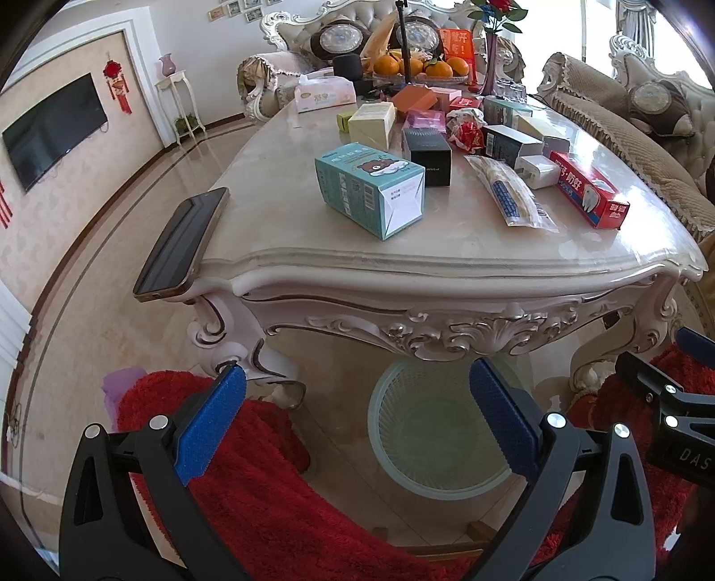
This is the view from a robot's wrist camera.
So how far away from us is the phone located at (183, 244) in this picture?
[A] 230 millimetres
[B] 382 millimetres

A

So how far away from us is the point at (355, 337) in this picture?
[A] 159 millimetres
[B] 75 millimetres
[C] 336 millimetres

C

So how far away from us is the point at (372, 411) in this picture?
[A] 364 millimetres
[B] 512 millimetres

A

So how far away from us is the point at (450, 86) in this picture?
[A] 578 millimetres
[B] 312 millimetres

A

